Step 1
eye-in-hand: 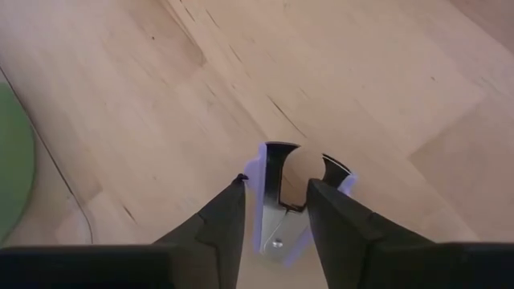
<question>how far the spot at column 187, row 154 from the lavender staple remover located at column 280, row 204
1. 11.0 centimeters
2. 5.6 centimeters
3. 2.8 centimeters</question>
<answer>2.</answer>
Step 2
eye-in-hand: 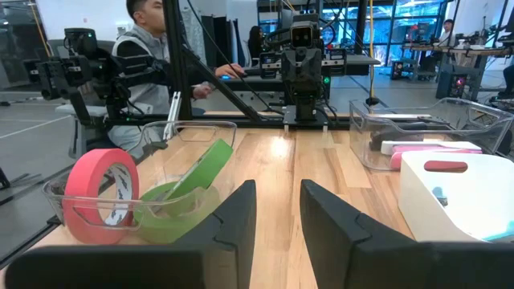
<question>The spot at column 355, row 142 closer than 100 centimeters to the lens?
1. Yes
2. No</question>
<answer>1.</answer>
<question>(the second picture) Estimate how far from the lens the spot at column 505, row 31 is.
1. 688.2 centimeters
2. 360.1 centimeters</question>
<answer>2.</answer>
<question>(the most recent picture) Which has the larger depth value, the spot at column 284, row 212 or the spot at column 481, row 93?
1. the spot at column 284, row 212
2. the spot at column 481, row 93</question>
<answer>2.</answer>
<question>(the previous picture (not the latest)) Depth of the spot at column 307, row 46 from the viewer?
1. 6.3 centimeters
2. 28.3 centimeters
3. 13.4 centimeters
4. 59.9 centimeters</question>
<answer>3.</answer>
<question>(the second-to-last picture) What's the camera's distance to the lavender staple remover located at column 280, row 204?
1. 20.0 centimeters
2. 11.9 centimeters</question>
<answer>2.</answer>
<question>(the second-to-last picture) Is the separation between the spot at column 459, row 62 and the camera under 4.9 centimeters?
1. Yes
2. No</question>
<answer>2.</answer>
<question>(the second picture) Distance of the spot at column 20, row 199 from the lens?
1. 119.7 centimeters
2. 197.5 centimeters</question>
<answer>2.</answer>
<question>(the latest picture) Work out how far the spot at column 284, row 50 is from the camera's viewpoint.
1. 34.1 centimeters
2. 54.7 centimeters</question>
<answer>2.</answer>
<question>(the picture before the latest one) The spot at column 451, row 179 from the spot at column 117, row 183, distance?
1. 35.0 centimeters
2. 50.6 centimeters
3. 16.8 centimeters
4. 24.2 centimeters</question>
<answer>3.</answer>
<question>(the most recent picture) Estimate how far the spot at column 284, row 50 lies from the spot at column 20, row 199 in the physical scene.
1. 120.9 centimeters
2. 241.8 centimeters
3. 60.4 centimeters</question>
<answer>2.</answer>
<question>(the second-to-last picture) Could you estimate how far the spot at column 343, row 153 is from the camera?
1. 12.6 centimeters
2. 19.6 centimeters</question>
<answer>1.</answer>
